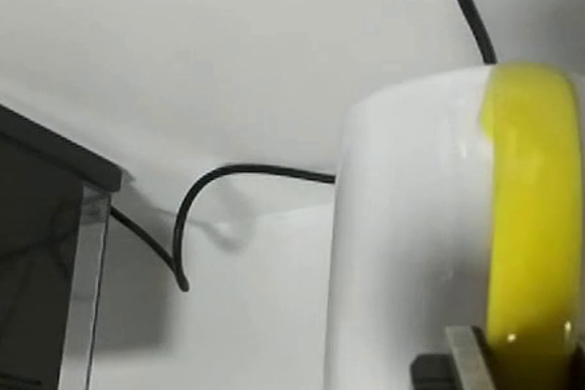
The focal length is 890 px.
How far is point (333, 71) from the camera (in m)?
0.565
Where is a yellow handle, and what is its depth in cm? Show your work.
Position in the image: (533, 219)
Edges: (491, 251), (581, 250)
Span in pixels = sqrt((581 - 491)^2 + (251 - 250)^2) = 90 px
Physical span: about 1.6 cm
Distance = focal length * physical span / span in pixels = 890 * 1.6 / 90 = 15.8 cm
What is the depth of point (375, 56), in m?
0.545
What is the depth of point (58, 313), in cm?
66.2
